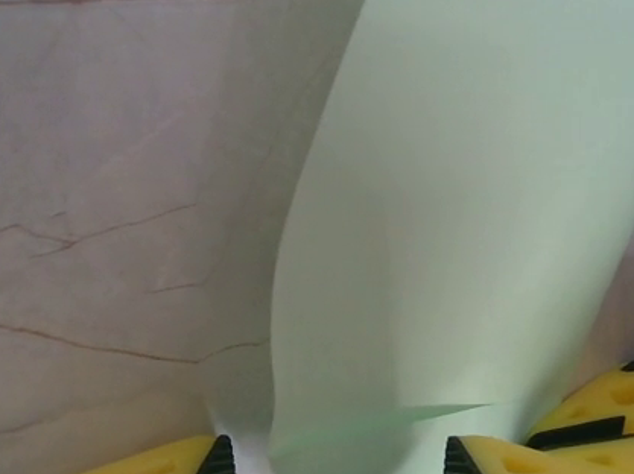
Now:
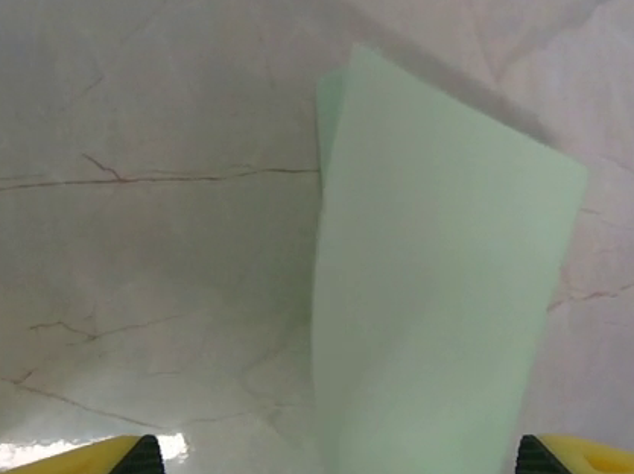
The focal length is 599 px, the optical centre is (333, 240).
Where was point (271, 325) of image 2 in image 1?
[317, 212]
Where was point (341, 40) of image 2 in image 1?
out of view
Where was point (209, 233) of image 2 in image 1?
[219, 81]
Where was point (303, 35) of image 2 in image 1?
out of view
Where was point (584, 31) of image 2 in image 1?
out of view
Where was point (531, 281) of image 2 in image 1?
out of view
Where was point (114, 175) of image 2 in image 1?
out of view
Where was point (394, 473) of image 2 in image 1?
[479, 389]
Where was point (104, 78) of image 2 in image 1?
out of view
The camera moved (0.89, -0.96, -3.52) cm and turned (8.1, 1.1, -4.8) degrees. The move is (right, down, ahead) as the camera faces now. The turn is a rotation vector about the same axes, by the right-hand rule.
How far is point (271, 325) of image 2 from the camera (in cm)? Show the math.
In image 1: (317, 212)
Lens distortion: small
Without the rotation = (317, 212) rotated by (-8.1, -1.1, 4.8) degrees = (304, 295)
Parallax in x = 304 - 271 = 33 px
Pixels from centre = 304 - 333 = -29 px
Depth = (focal length · move right - pixels from centre · move ahead) / parallax = (599 · 0.89 - (-29) · (-3.52)) / 33 = (533.11 - 102.08) / 33 = 431.03 / 33 = 13.1 cm
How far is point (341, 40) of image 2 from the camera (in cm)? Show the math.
In image 1: out of view, so can't triangulate
Depth ≈ 12.3 cm
